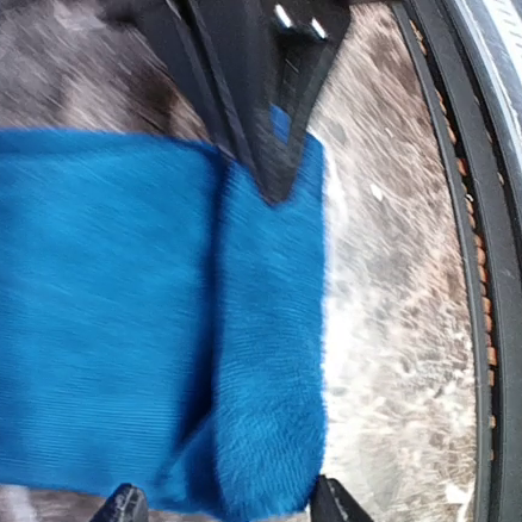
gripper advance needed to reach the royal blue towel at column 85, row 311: 6 centimetres.
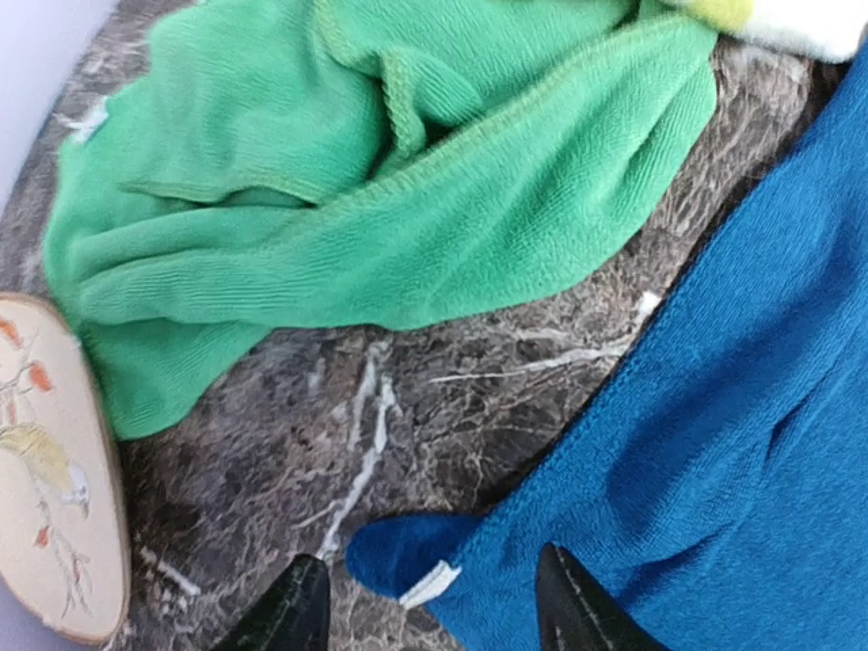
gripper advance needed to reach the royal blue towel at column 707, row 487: 3 centimetres.
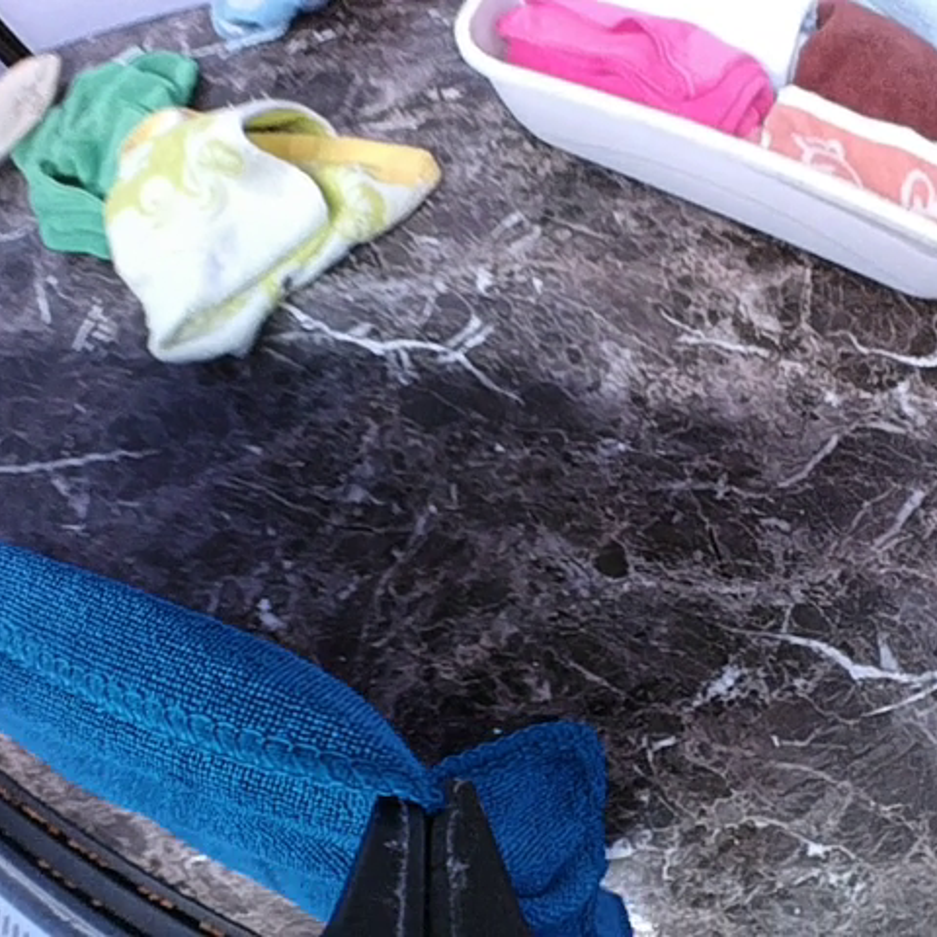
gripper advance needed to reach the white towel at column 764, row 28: 31 centimetres.
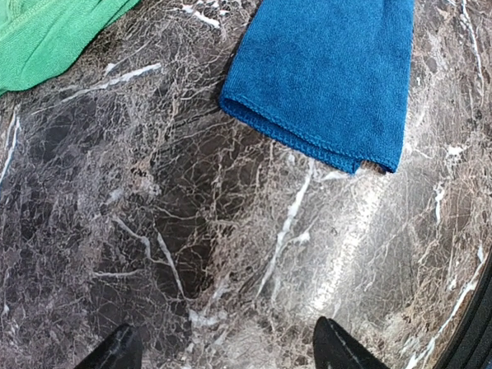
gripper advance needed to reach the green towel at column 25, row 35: 13 centimetres.
